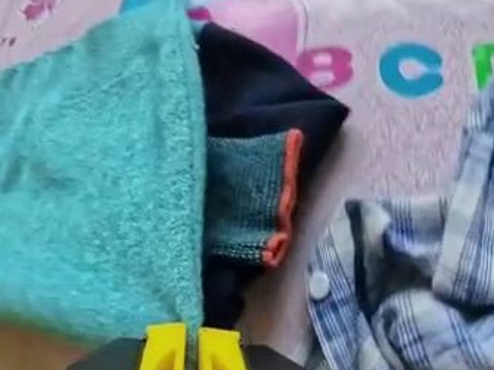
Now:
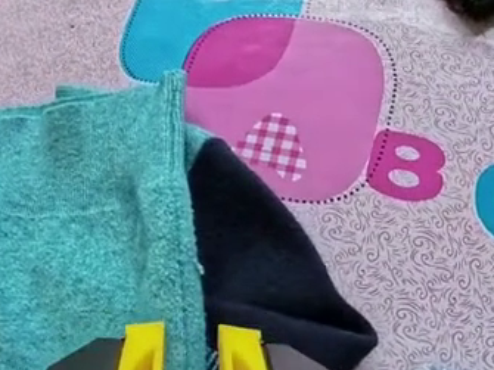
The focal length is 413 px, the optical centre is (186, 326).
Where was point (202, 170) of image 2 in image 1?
moved
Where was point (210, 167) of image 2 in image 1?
moved
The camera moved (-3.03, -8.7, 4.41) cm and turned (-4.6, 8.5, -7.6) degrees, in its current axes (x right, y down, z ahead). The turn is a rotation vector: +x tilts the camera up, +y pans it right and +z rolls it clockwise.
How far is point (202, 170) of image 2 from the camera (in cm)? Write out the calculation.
In image 1: it moved, so can't triangulate
Estimated depth ≈ 18.6 cm
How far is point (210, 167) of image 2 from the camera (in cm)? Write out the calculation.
In image 1: it moved, so can't triangulate
Estimated depth ≈ 18.4 cm
